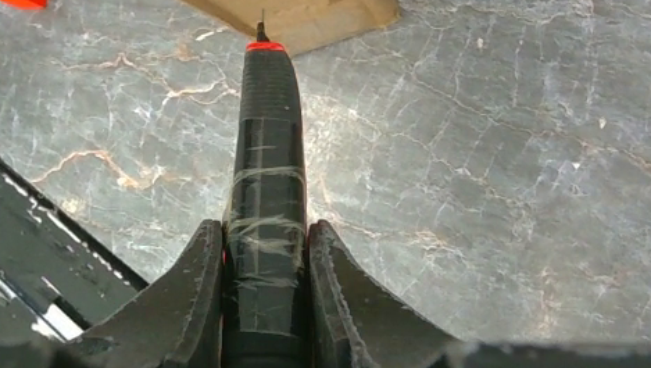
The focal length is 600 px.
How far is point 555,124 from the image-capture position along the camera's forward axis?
1.031ft

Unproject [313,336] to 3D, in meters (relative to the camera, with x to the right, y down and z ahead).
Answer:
(-0.003, 0.029, 0.116)

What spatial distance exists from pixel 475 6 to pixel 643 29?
81 mm

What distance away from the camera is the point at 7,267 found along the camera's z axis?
404mm

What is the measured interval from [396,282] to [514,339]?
65 mm

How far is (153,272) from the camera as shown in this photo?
0.375 m

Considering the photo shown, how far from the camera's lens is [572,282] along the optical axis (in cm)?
31.0

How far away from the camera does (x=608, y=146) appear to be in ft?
1.009

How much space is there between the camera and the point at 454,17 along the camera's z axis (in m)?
0.330

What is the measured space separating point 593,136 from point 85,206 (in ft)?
1.009

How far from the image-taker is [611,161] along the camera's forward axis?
12.09 inches

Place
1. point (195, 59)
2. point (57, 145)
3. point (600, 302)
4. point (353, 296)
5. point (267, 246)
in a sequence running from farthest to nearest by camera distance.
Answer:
point (57, 145) > point (195, 59) > point (600, 302) > point (267, 246) > point (353, 296)

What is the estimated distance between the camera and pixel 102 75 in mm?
392

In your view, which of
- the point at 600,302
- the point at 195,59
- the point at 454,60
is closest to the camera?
the point at 600,302

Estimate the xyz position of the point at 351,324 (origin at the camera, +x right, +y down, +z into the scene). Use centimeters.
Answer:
(0.3, 2.0, 8.6)

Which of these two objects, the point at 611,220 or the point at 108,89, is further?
the point at 108,89

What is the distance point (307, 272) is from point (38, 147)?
1.132ft

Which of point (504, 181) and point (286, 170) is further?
point (504, 181)

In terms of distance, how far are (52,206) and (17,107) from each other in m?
0.078

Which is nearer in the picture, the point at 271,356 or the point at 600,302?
the point at 271,356

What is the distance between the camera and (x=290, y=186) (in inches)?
5.41

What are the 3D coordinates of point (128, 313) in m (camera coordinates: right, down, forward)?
(-0.029, 0.019, 0.087)
